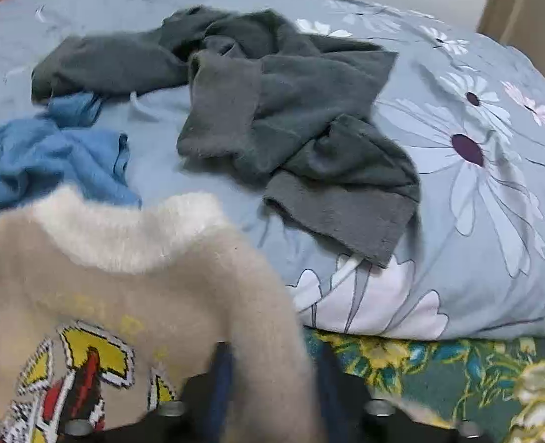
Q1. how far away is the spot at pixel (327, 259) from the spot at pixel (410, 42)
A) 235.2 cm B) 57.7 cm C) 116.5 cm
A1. B) 57.7 cm

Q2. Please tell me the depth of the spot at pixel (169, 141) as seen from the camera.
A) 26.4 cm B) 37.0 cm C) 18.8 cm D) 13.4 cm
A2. A) 26.4 cm

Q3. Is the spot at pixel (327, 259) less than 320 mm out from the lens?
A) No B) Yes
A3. B) Yes

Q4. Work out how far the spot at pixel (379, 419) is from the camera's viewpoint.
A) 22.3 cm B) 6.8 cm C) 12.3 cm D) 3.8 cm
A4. B) 6.8 cm

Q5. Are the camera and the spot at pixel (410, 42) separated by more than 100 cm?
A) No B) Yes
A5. A) No

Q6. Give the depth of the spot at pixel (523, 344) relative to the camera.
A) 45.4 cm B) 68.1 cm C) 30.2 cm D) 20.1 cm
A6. D) 20.1 cm

